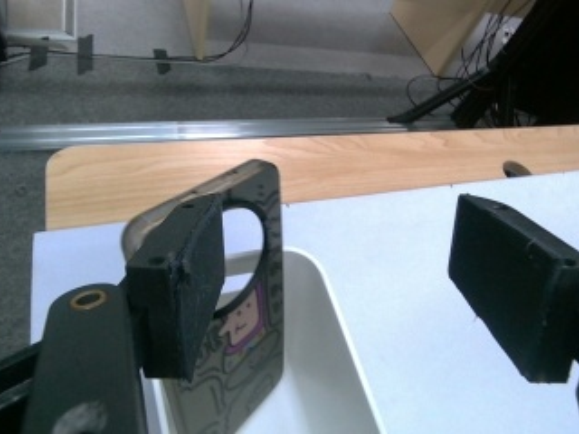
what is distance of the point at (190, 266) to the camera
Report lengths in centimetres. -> I'd estimate 7.9 centimetres.
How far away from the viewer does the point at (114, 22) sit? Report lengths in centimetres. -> I'd say 156.8 centimetres.
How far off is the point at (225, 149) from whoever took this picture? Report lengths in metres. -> I'd estimate 0.417 metres.
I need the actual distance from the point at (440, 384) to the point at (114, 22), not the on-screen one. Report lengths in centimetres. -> Estimated: 175.3 centimetres.
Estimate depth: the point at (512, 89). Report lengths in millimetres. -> About 1485 millimetres from the camera.
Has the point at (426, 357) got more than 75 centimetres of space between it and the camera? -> Nope
